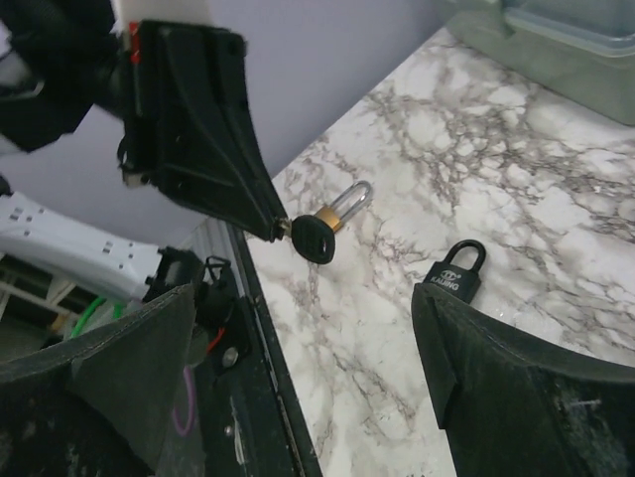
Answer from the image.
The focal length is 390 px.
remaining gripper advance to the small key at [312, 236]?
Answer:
2.1 inches
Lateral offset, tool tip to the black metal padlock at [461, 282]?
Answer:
5.9 inches to the right
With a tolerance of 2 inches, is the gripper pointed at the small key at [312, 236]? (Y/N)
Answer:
Y
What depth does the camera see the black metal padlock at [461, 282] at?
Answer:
15.5 inches
